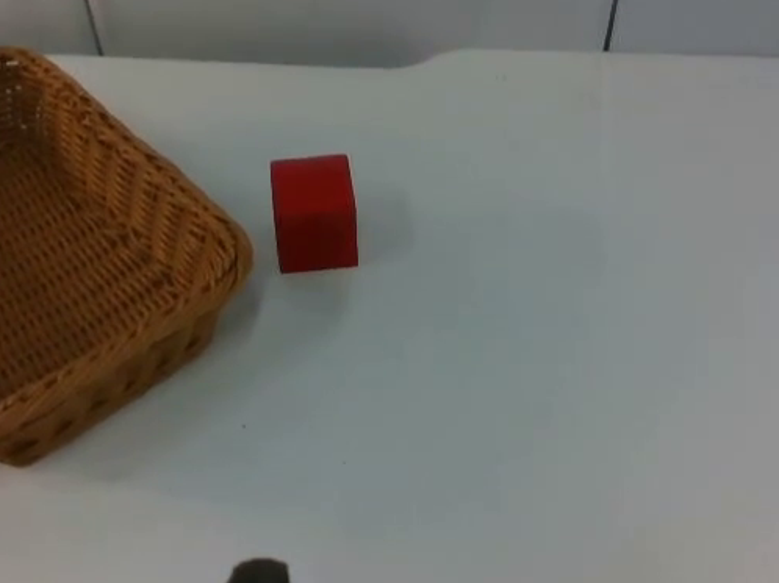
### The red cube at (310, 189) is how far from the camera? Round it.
Around 56 cm

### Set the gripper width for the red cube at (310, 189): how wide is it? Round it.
Around 5 cm

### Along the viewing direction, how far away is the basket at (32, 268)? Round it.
Around 58 cm

